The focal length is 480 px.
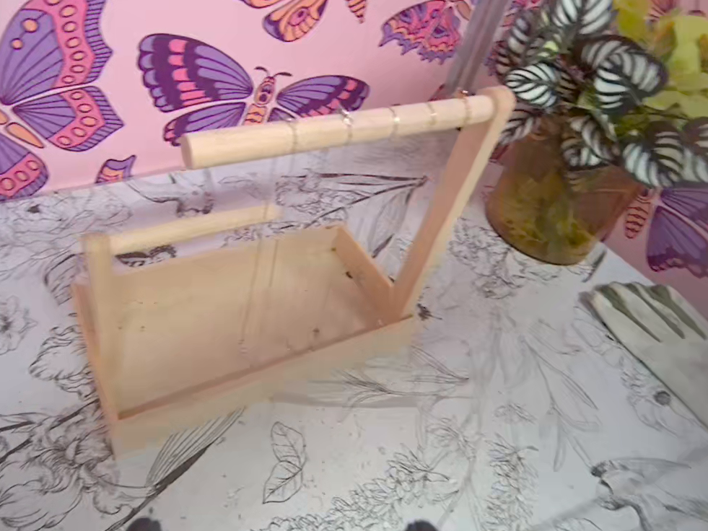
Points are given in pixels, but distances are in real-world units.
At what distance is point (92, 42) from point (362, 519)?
1.692 feet

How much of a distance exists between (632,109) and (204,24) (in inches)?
18.03

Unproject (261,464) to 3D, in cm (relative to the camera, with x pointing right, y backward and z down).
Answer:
(-7.7, -38.4, 15.1)

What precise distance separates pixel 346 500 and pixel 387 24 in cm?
62.1

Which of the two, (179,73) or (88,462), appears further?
(179,73)

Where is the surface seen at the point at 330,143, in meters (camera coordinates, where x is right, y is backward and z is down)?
(-0.017, -0.290, -0.068)

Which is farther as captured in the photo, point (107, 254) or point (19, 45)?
point (19, 45)

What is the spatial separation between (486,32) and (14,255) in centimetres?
76.3

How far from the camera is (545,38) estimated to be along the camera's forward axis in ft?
1.66

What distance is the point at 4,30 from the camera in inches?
17.17

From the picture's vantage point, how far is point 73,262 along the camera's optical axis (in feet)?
1.54

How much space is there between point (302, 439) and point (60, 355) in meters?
0.22

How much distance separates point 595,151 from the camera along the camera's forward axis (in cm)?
48.8

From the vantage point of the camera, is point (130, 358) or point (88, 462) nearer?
point (88, 462)

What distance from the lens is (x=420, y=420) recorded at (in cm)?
45.7

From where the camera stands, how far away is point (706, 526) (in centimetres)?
46.7

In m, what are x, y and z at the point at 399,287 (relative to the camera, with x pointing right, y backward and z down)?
(0.039, -0.480, 0.020)

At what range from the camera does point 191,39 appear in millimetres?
561

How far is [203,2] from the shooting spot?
21.47 inches

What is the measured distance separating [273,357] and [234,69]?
0.37 meters

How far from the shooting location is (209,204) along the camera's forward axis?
58.8cm

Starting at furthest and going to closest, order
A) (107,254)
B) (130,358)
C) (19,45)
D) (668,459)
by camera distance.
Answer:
(668,459) → (19,45) → (130,358) → (107,254)

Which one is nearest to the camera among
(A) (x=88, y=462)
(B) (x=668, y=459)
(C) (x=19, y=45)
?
(A) (x=88, y=462)
